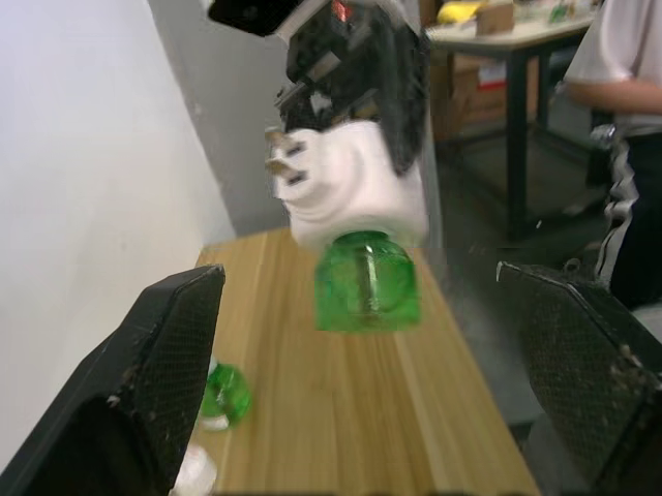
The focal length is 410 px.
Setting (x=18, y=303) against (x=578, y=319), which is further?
(x=18, y=303)

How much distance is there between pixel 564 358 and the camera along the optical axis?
3.00 inches

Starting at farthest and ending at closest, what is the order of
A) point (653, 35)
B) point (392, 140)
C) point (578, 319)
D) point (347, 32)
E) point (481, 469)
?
point (653, 35)
point (481, 469)
point (347, 32)
point (392, 140)
point (578, 319)

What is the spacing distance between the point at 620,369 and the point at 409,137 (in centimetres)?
9.4

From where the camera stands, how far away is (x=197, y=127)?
699 millimetres

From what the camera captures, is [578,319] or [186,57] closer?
[578,319]

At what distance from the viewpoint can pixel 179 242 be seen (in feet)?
1.773

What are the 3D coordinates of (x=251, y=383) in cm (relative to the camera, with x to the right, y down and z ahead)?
(-6.6, 11.9, 34.6)

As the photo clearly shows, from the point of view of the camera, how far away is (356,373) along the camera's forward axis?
1.073 ft

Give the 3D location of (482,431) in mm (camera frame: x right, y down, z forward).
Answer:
(99, 121, 259)

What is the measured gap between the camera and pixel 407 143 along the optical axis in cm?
13.6

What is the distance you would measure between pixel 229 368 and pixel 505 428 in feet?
0.665

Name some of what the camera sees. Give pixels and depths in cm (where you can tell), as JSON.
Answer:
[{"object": "green bottle", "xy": [367, 282]}, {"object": "person", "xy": [630, 102], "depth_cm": 85.1}]

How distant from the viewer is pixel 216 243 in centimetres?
68.7

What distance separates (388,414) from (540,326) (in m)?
0.228

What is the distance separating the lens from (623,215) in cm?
88.2

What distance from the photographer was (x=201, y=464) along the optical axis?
271 mm

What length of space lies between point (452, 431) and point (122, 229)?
352 millimetres
